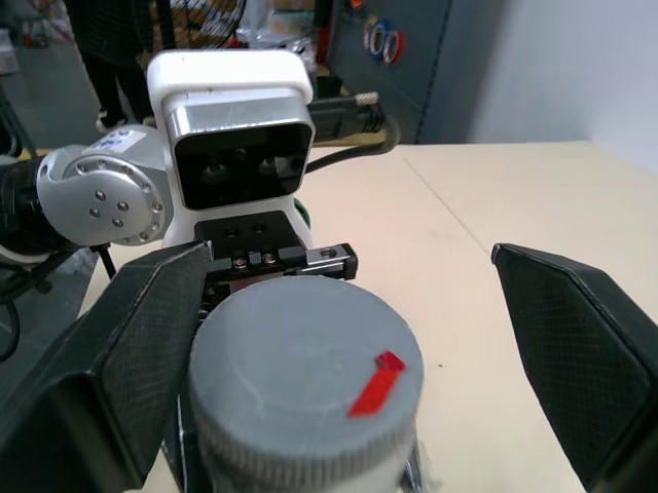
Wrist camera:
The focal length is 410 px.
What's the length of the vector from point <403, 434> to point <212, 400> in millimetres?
34 millimetres
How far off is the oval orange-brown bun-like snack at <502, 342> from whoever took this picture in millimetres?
not in view
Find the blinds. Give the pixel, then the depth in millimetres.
can't see any blinds
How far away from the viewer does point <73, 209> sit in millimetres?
212 millimetres
